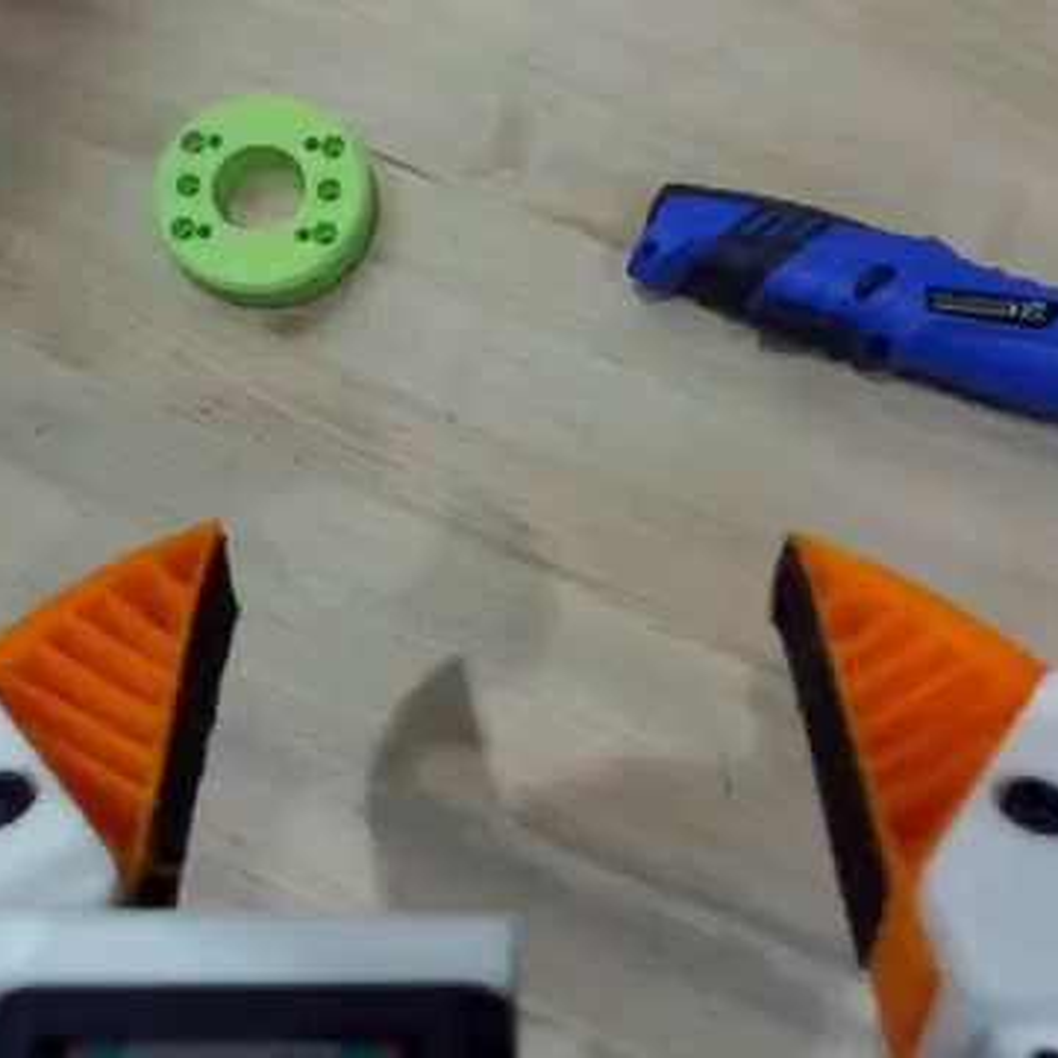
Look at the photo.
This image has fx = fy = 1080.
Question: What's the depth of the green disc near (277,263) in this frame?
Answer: Approximately 42.7 cm

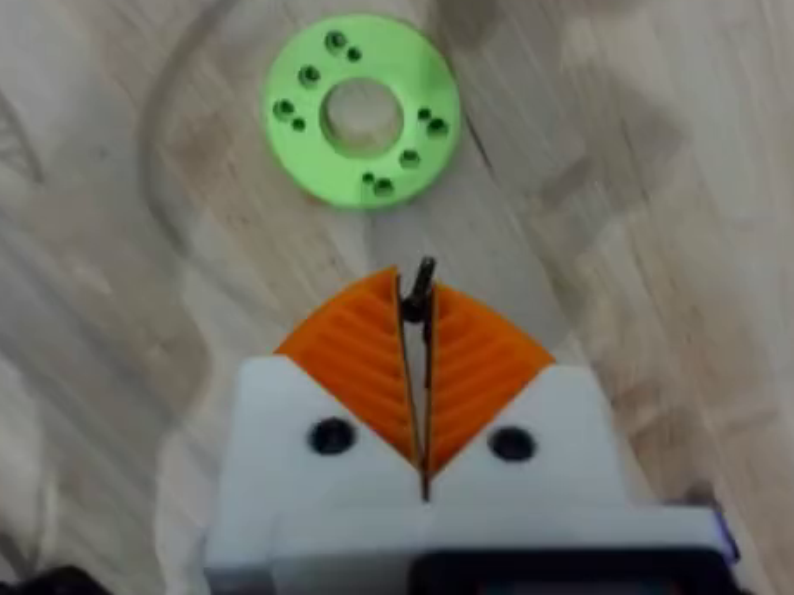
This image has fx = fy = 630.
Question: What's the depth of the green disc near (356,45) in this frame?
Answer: Approximately 26.9 cm

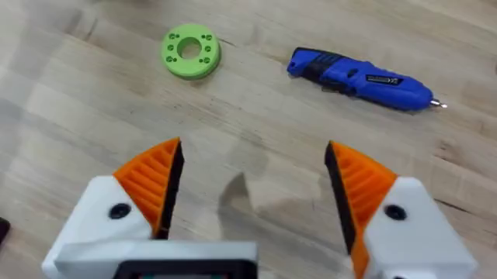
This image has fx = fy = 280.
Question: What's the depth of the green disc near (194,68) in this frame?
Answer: Approximately 42.6 cm

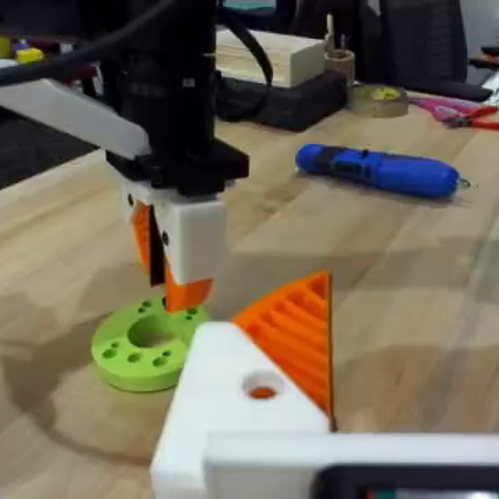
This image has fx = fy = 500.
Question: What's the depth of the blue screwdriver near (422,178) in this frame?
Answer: Approximately 59.1 cm

